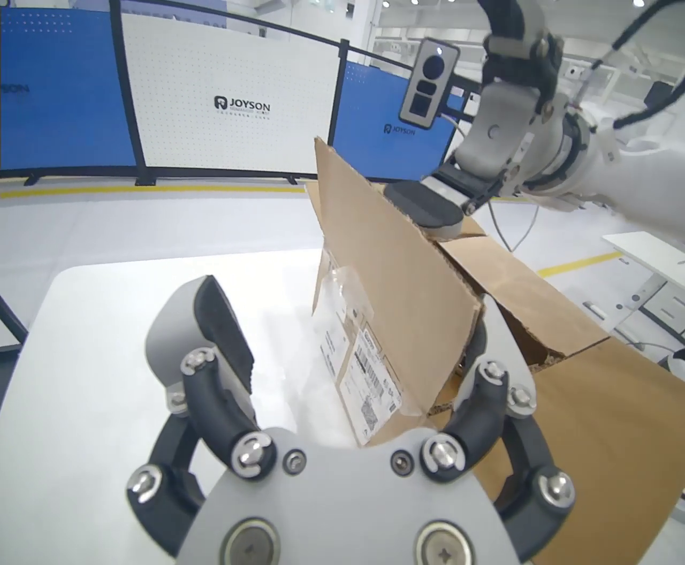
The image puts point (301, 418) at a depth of 0.308 m.
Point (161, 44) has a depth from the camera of 1.464 m.
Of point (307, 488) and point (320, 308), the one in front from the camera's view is point (307, 488).
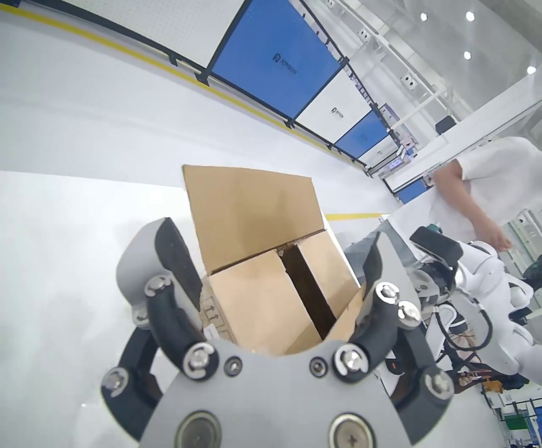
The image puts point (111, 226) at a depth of 0.316 m.
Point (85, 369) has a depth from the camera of 0.222 m.
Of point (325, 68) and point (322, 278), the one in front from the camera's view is point (322, 278).
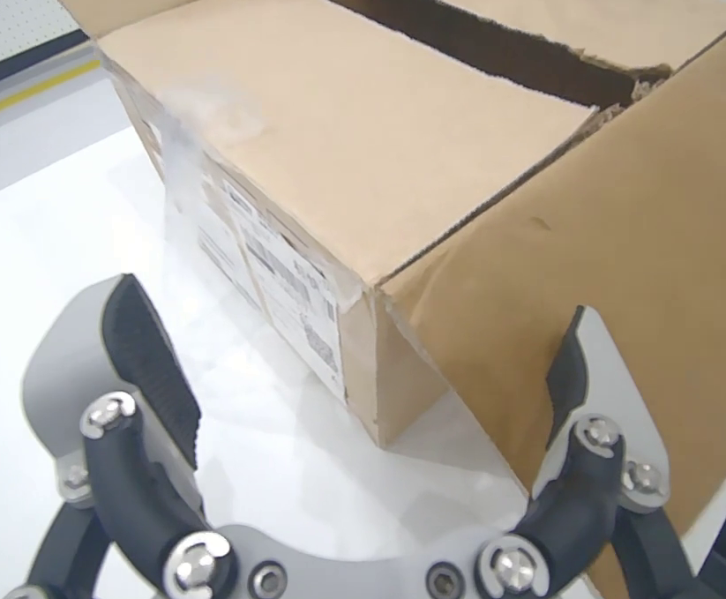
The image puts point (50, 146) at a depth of 1.525 m.
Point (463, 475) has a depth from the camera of 0.242 m.
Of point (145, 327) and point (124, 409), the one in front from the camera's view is point (124, 409).
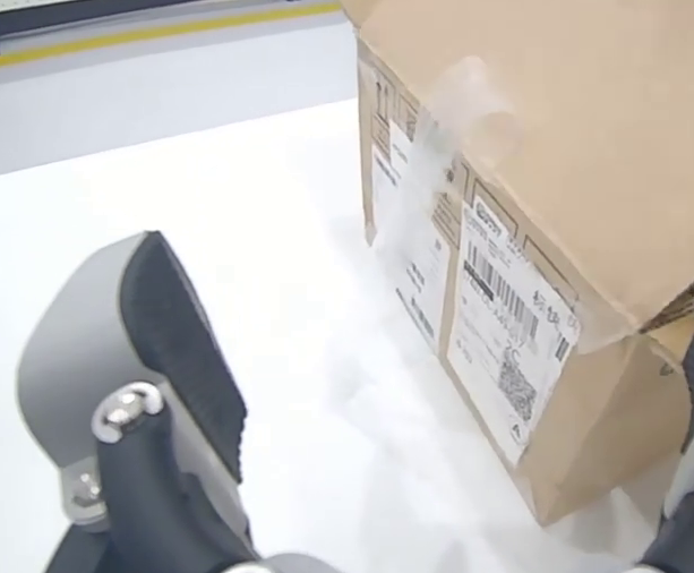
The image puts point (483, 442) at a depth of 0.303 m.
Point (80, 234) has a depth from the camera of 0.436 m.
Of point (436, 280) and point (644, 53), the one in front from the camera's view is point (644, 53).
